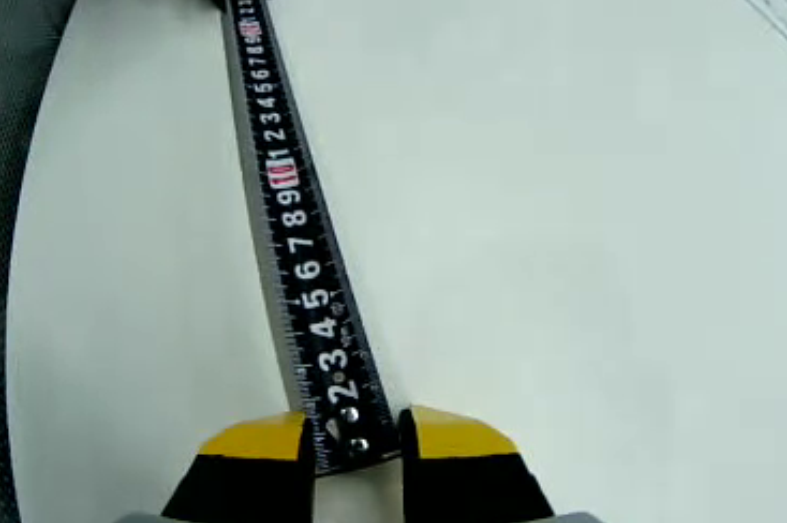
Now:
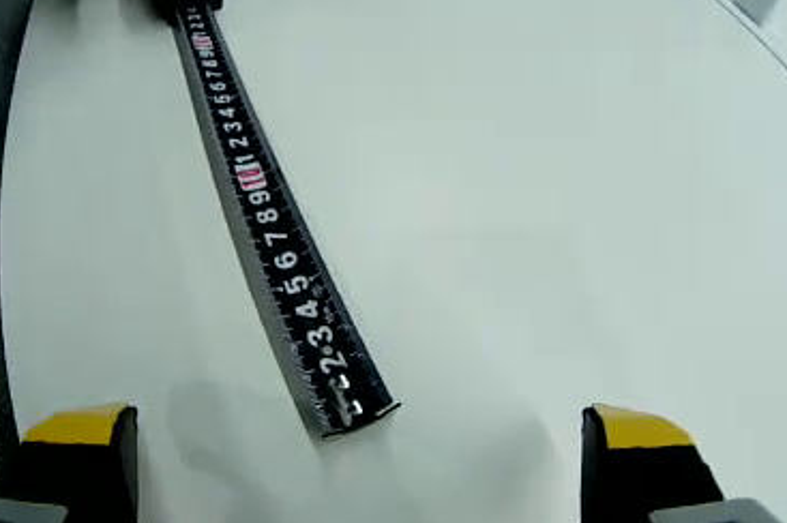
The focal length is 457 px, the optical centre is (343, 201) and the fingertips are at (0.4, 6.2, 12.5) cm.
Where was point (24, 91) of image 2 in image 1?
[66, 66]
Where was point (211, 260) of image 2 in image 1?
[228, 260]
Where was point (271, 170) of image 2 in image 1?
[305, 167]
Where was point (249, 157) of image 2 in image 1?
[284, 152]
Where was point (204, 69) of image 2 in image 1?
[248, 56]
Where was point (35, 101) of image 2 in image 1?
[75, 77]
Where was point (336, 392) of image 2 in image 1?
[341, 426]
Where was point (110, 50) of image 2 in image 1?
[158, 31]
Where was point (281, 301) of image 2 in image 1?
[296, 315]
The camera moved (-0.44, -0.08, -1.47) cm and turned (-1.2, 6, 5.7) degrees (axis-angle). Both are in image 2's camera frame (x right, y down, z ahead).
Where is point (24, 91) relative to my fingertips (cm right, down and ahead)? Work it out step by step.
In image 1: (66, 66)
Lens distortion: too large to triangulate
Estimated depth: about 23.2 cm
Right of the camera: about -20.2 cm
Down from the camera: about -7.0 cm
Offset = (right, down, depth) - fingertips = (-20.2, -7.0, 23.2) - (0.4, 6.2, 12.5) = (-20.6, -13.2, 10.7) cm
Between the fingers? no
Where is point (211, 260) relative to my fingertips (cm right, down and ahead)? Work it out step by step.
In image 1: (228, 260)
Lens distortion: too large to triangulate
Estimated depth: about 17.2 cm
Right of the camera: about -5.2 cm
Down from the camera: about 2.3 cm
Offset = (right, down, depth) - fingertips = (-5.2, 2.3, 17.2) - (0.4, 6.2, 12.5) = (-5.6, -3.9, 4.7) cm
Between the fingers? no
